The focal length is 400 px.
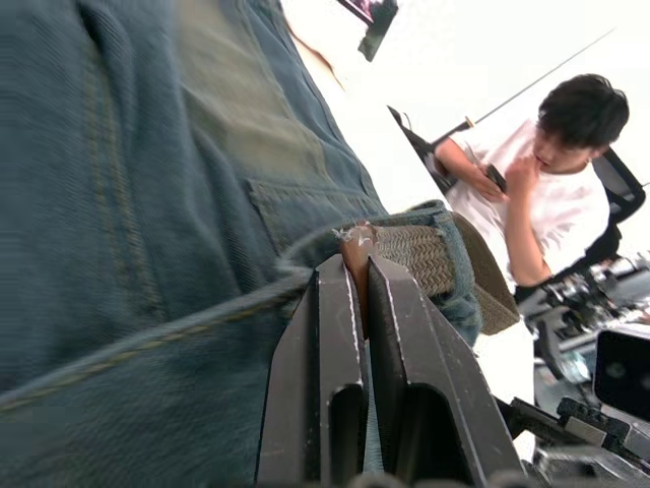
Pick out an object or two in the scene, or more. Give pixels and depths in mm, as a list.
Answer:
- seated person [548, 193]: 1217 mm

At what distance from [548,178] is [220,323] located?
52.54 inches

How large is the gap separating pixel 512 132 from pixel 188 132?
140.2cm

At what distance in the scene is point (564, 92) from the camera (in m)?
1.077

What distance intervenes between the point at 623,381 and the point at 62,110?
276 mm

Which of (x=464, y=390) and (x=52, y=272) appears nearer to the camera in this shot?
(x=464, y=390)

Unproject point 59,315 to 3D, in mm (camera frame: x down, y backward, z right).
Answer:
(18, -97, -65)

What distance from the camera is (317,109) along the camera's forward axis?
33.9cm

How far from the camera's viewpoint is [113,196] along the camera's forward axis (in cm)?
12.7

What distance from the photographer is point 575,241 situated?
120.0cm

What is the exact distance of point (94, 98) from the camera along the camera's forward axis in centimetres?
13.4

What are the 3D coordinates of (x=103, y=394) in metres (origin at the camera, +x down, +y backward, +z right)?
(0.033, -0.085, -0.048)

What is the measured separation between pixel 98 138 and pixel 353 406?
0.121m

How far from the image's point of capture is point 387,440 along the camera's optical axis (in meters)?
0.067

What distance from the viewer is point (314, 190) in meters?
0.259

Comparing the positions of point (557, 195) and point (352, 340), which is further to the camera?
point (557, 195)

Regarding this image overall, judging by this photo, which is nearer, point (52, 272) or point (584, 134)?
point (52, 272)

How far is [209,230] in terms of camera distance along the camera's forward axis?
15.8cm
